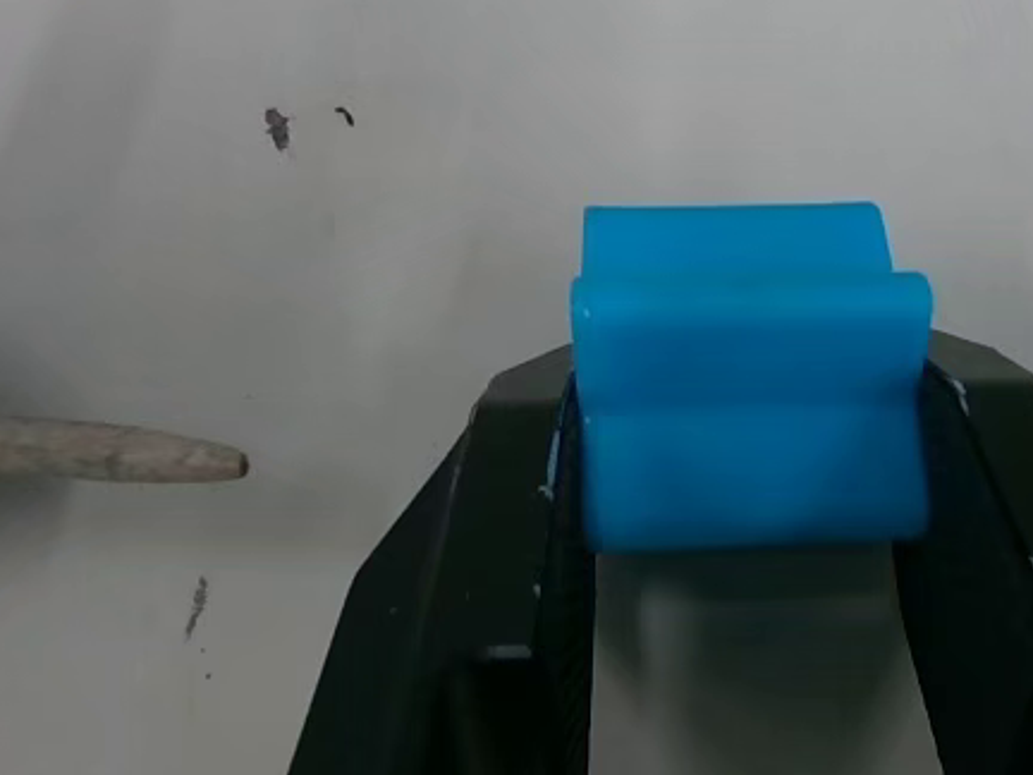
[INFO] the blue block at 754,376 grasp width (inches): 1.1
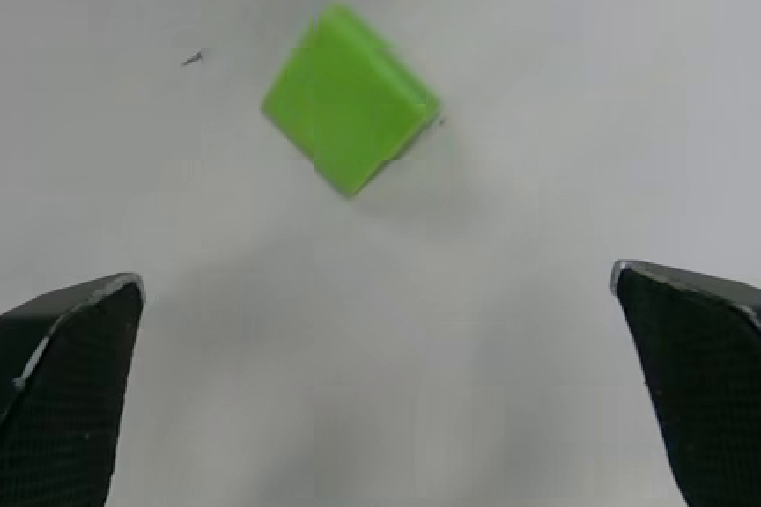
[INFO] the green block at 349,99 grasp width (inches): 1.3
